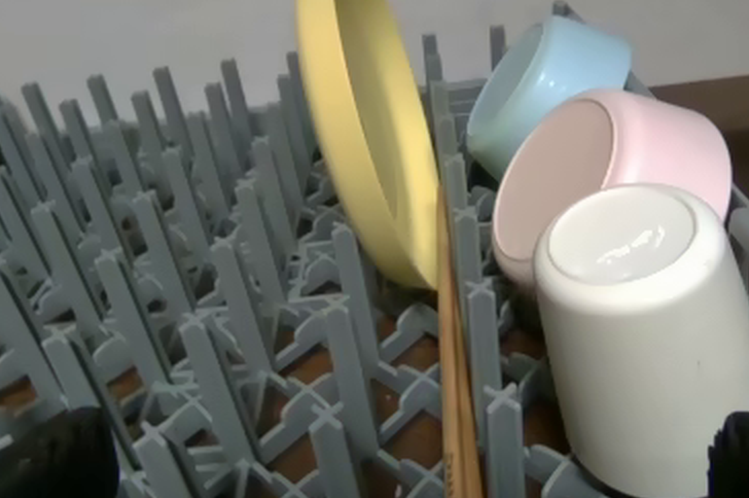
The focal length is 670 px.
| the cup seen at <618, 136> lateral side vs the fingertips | right |
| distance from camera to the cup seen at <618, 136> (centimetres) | 27 |
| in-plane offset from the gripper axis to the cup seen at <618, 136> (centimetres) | right: 8 and down: 2 |
